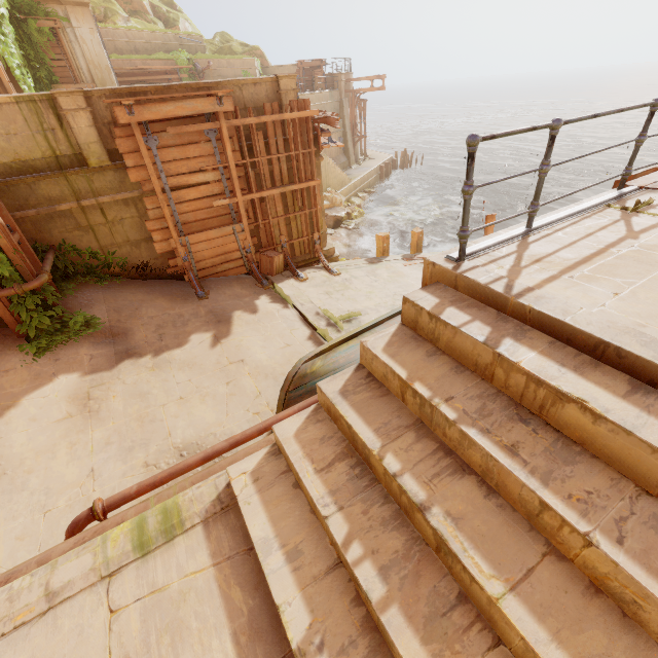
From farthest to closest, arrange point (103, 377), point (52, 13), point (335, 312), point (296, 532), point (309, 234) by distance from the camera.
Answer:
point (52, 13)
point (309, 234)
point (335, 312)
point (103, 377)
point (296, 532)

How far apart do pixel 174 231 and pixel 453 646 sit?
32.1 ft

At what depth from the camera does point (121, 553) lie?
2.49 m

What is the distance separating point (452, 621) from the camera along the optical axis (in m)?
1.74

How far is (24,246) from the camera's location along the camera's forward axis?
7.09 meters

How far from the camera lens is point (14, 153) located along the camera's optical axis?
7.18 meters

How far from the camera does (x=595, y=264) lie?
2.79 metres

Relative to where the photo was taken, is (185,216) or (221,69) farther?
(221,69)

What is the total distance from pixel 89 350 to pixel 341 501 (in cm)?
707

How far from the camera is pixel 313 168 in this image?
10344 mm

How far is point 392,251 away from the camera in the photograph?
19.7 metres

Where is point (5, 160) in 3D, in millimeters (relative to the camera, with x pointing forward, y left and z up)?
(7164, 7041, 3660)

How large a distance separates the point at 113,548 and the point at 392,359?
260cm

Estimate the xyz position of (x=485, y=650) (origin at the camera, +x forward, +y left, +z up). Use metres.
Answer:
(1.65, -0.78, -1.61)

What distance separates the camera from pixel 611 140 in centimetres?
4434

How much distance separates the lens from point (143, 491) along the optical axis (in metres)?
3.82

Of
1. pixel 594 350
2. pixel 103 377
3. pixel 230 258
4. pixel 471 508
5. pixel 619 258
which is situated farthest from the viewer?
pixel 230 258

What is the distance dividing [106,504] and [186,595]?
206 cm

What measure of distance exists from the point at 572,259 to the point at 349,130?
31.1 meters

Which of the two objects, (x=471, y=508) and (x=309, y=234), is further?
(x=309, y=234)

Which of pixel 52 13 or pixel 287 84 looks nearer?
pixel 287 84

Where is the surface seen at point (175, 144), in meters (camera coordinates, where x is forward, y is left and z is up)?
(8.35, 3.90, 4.68)
